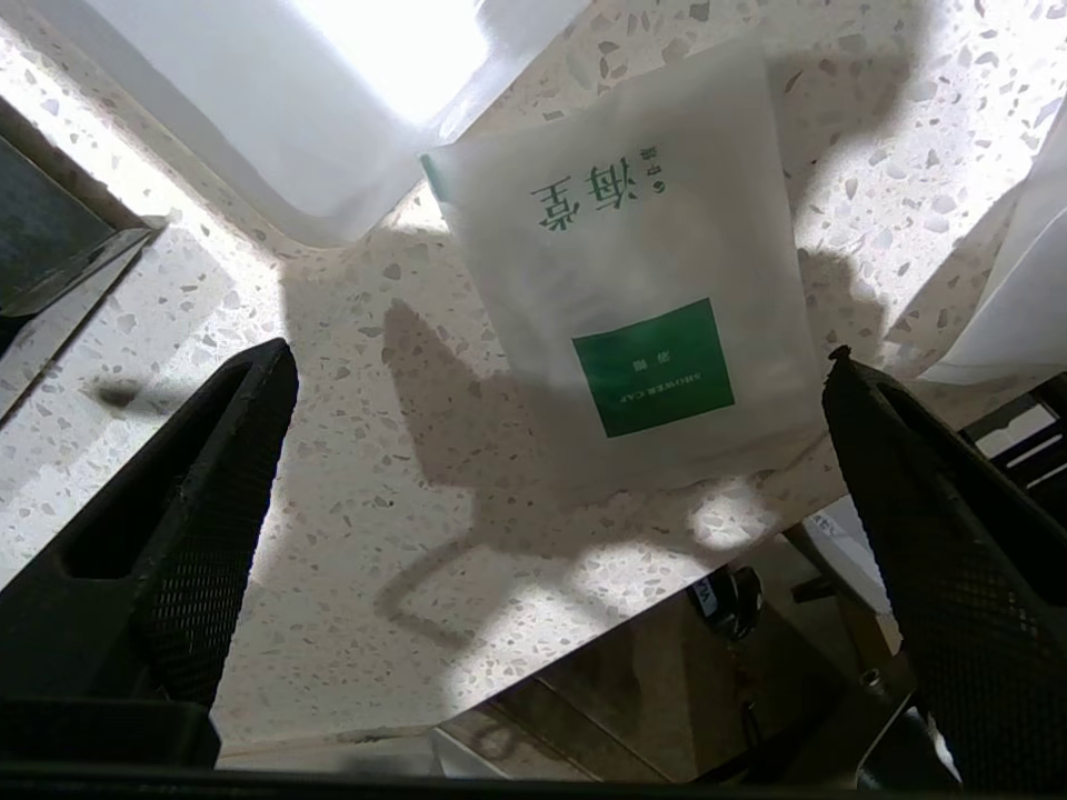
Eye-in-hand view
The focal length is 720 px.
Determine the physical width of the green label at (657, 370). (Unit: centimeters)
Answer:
2.9 centimeters
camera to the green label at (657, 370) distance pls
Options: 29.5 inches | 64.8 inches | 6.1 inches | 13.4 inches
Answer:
6.1 inches
